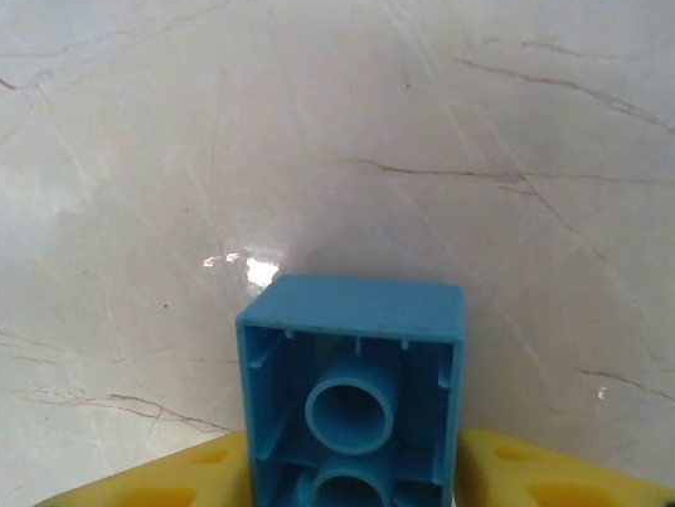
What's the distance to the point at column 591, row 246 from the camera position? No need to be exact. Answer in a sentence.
The point at column 591, row 246 appears at a camera distance of 8 cm.
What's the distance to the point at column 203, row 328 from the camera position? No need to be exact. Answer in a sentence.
The point at column 203, row 328 appears at a camera distance of 10 cm.
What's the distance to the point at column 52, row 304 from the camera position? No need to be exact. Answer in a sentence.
The point at column 52, row 304 appears at a camera distance of 11 cm.
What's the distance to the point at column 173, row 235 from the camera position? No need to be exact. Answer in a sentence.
The point at column 173, row 235 appears at a camera distance of 10 cm.
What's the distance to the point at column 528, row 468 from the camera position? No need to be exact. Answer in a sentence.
The point at column 528, row 468 appears at a camera distance of 7 cm.
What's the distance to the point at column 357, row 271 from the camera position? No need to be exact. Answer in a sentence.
The point at column 357, row 271 appears at a camera distance of 9 cm.
